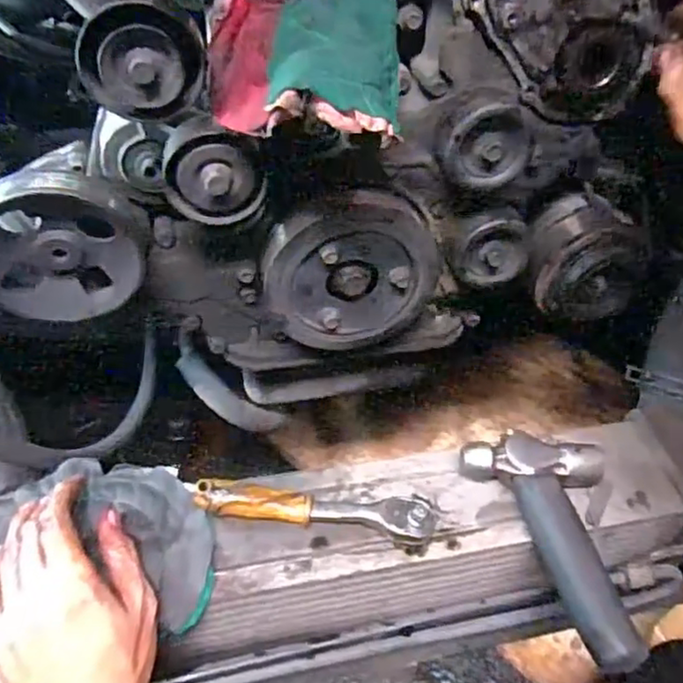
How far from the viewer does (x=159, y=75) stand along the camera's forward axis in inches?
15.58

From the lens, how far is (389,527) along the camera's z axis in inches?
18.88

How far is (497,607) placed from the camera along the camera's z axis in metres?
0.51

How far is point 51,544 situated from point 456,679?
2.018 ft

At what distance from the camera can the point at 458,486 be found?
522mm

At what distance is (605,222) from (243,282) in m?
0.34

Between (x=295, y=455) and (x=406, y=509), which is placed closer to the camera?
(x=406, y=509)

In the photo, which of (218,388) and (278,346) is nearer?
(278,346)

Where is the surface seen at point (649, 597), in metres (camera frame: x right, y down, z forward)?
(0.261, 0.215, 0.545)

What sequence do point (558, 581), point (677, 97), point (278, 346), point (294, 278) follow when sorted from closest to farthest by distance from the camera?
point (677, 97) → point (558, 581) → point (294, 278) → point (278, 346)

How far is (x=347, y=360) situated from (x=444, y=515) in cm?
20.8

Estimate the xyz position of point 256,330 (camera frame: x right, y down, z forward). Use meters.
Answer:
(-0.082, -0.012, 0.615)

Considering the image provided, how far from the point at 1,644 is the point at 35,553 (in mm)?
54

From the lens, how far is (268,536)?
1.592 feet

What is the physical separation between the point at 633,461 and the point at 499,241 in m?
0.22

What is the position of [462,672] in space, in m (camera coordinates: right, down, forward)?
(0.155, 0.422, 0.839)

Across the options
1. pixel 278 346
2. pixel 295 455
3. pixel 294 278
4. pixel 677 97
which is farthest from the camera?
pixel 295 455

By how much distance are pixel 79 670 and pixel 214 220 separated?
1.004ft

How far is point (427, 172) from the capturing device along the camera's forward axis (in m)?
0.52

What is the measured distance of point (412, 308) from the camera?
579mm

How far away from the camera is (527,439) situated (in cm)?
51.4

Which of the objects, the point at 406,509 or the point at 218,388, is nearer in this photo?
the point at 406,509

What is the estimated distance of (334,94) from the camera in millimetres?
368
